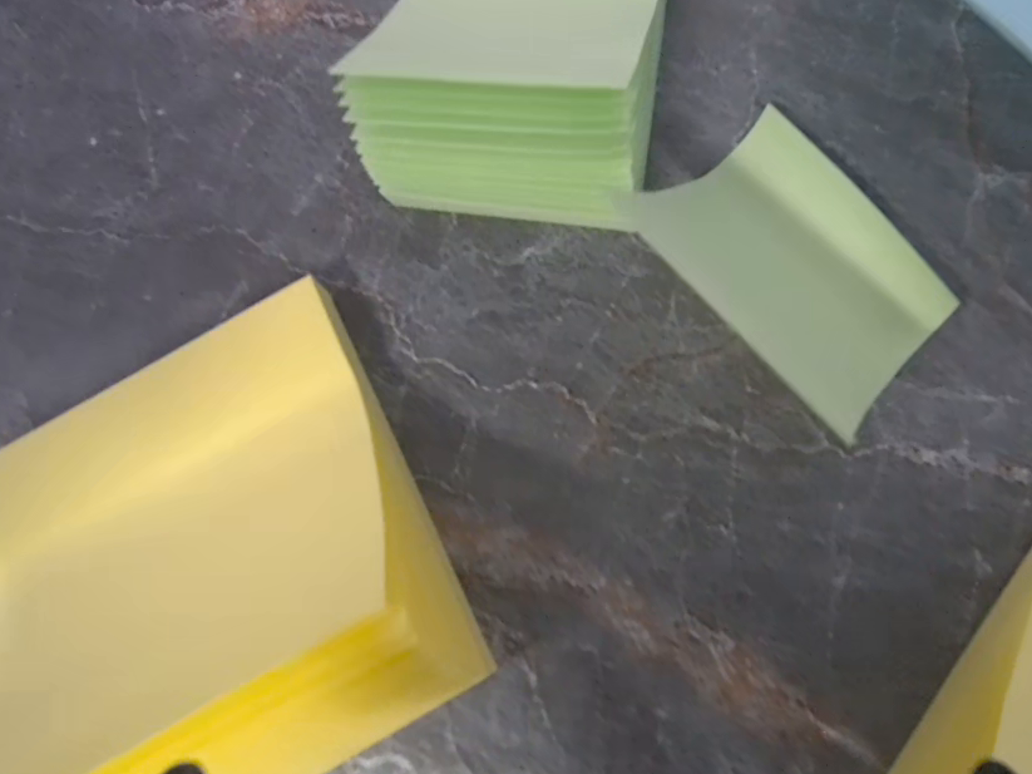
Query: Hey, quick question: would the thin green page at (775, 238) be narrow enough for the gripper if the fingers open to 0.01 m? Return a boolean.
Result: False
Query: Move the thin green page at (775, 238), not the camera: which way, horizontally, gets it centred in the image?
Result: left
